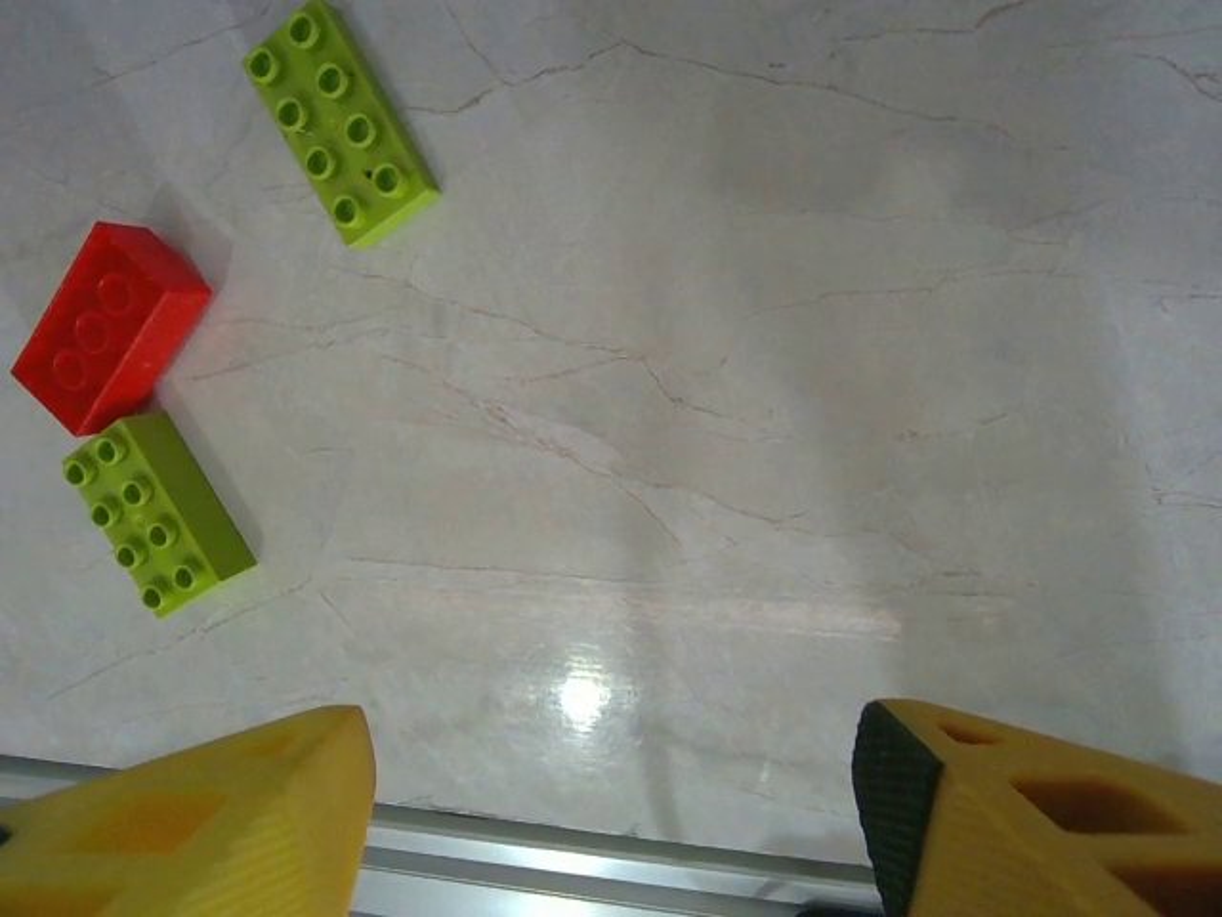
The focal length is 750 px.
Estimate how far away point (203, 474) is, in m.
0.261
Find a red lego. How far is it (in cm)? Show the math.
Position in the image: (128, 300)
Edges: (57, 417), (164, 243)
Apparent span = sqrt((164 - 57)^2 + (417 - 243)^2) = 204 px
Real span ≈ 6.7 cm
Distance = focal length * real span / apparent span = 750 * 6.7 / 204 = 24.6 cm
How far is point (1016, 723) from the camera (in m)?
0.216
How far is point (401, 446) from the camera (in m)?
0.243
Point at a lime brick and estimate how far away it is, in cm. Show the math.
Position in the image: (329, 106)
Edges: (293, 150), (385, 96)
Apparent span = sqrt((385 - 293)^2 + (150 - 96)^2) = 107 px
Real span ≈ 3.2 cm
Distance = focal length * real span / apparent span = 750 * 3.2 / 107 = 22.4 cm
